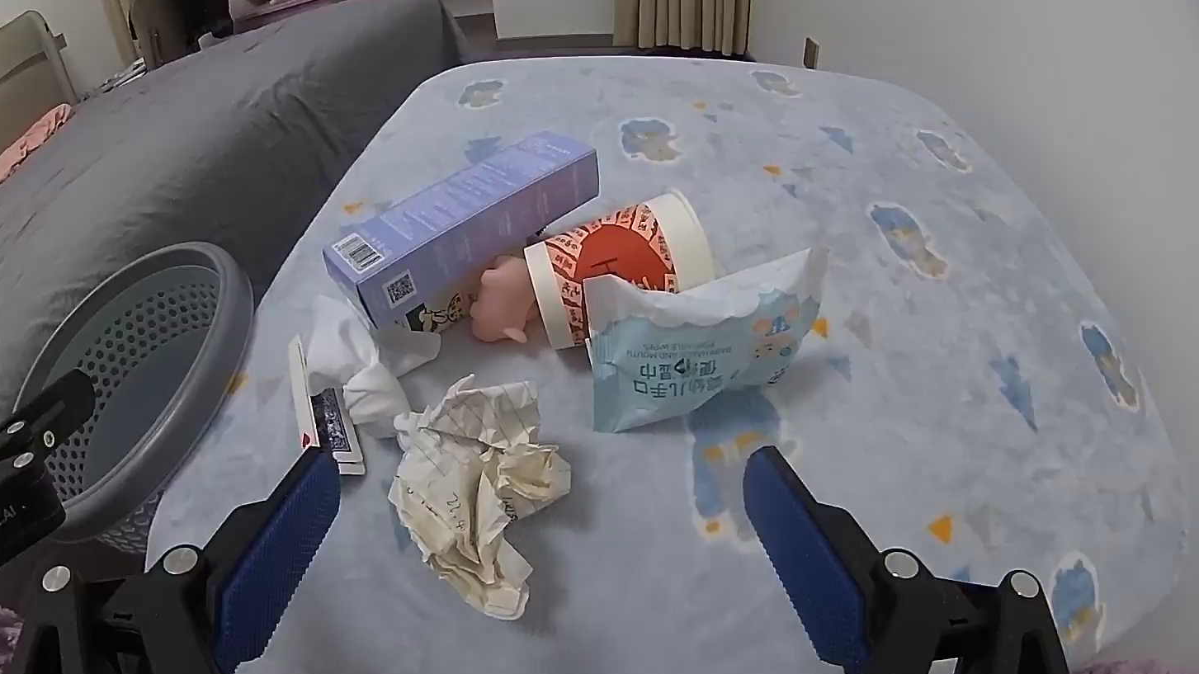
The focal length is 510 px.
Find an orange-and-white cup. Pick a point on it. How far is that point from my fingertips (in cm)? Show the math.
Where the fingertips would meet: pixel (546, 466), depth ≈ 12.9 cm
Orange-and-white cup: pixel (651, 244), depth ≈ 22.2 cm
Ahead = object depth - fingertip depth = 22.2 - 12.9 = 9.3 cm
Right of the fingertips ≈ 4.8 cm
Down from the fingertips ≈ -7.3 cm
Straight-line distance = √(ahead² + right² + down²) = √(9.3² + 4.8² + (-7.3)²) = 12.8 cm
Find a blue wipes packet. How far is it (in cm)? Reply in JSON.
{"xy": [664, 352], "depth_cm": 19.9}
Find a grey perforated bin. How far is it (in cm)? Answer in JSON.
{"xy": [160, 333], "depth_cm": 39.0}
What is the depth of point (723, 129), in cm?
42.5
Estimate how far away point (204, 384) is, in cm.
24.3
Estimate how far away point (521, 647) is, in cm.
16.5
